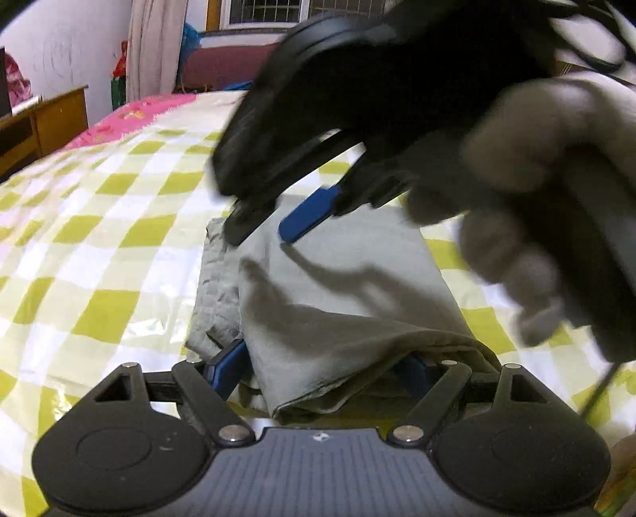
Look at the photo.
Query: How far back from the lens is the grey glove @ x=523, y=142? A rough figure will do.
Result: 58 millimeters
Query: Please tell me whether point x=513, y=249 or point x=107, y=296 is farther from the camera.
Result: point x=107, y=296
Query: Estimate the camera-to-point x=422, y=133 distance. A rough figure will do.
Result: 88 millimeters
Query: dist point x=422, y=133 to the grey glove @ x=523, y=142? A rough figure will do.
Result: 38 millimeters
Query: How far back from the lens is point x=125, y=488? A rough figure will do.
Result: 36 millimeters
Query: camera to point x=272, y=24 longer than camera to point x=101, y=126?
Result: yes
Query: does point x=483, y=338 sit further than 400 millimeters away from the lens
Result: no
